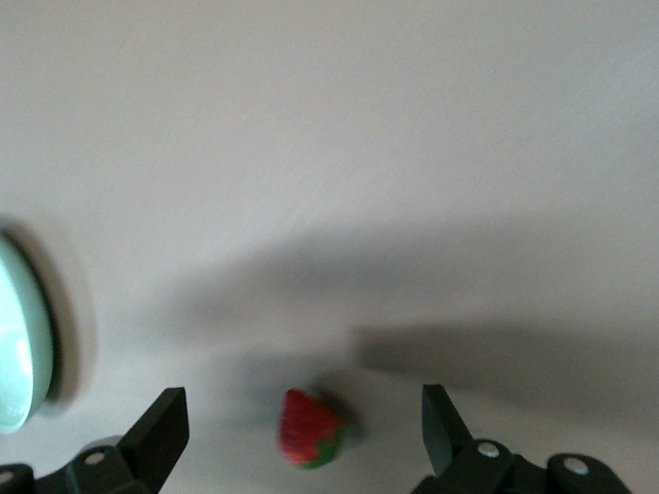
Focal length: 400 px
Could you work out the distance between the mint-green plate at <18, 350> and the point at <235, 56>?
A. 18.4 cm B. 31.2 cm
B

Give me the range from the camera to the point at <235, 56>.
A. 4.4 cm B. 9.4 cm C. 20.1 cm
C

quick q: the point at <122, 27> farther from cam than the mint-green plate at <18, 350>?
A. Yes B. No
B

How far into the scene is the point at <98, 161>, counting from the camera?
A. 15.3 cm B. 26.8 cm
B

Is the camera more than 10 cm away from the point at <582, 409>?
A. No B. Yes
B

